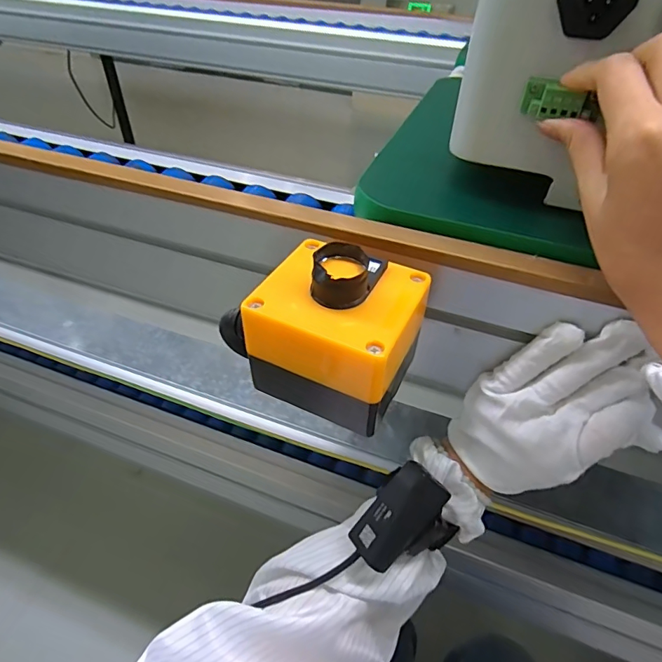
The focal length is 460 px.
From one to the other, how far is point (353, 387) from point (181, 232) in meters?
1.333

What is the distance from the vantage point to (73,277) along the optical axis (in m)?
1.339

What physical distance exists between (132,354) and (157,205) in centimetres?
74.1

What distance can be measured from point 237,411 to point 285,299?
1.490 ft

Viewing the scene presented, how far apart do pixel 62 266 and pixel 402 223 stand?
50.01 inches

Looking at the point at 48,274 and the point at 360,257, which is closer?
the point at 360,257

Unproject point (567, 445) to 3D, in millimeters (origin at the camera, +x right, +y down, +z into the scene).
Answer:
(138, 67, 269)

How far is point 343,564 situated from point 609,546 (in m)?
0.381

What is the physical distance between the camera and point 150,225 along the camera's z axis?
1.367 meters

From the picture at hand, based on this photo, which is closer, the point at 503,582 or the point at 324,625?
the point at 324,625

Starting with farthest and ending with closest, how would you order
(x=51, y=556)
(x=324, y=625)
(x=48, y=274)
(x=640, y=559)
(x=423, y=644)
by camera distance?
(x=48, y=274) → (x=51, y=556) → (x=423, y=644) → (x=640, y=559) → (x=324, y=625)

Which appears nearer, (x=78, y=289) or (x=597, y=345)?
(x=597, y=345)

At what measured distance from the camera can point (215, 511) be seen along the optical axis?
102.5 cm

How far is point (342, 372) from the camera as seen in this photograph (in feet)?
0.738

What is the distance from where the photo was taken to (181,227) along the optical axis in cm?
141.6

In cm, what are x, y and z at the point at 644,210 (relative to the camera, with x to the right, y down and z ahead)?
(13.1, -5.1, 19.3)

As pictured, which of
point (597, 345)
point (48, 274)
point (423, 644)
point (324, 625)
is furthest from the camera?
point (48, 274)

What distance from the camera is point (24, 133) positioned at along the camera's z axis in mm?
439

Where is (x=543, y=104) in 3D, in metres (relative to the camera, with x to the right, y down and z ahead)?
(0.113, -0.121, 0.244)

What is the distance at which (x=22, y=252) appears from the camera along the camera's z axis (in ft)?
3.895

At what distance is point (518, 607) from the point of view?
642 millimetres

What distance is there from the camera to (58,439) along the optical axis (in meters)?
0.985

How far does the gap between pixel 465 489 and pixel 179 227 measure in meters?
1.318
